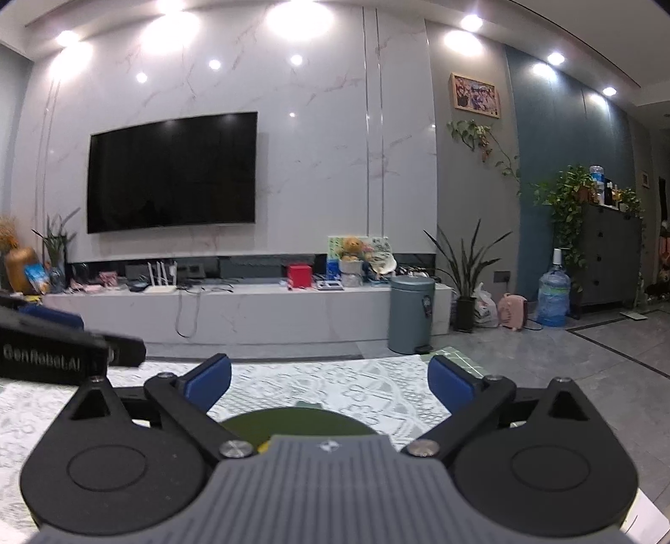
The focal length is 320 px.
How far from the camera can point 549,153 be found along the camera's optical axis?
2148 mm

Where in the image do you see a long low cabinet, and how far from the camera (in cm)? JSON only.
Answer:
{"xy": [251, 310], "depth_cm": 174.2}

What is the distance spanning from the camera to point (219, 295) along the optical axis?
1705mm

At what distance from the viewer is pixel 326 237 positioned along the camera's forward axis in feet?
6.60

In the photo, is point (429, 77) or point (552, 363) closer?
point (552, 363)

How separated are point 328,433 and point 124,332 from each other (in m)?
1.86

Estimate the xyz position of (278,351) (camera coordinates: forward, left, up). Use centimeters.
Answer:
(169.2, 31.2, -43.8)

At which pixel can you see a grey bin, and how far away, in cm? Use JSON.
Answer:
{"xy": [412, 315], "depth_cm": 163.6}

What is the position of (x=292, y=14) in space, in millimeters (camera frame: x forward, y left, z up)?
(1724, 300, 1876)

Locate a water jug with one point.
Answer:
[554,300]

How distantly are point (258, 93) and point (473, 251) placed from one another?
1.74m

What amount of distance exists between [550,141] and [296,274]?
7.992 feet

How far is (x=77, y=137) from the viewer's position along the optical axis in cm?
160.9

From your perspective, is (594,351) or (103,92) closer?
(594,351)

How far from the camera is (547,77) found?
2078 mm

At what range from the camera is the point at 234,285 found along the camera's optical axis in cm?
187.6

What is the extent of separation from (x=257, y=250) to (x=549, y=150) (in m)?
2.52

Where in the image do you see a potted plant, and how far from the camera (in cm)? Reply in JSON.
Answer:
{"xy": [467, 272], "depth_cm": 195.8}

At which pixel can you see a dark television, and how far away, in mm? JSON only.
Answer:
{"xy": [172, 173], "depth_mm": 1720}

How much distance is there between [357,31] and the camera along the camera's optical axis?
181.8cm

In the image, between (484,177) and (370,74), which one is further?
(484,177)

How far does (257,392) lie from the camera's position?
50.8 cm
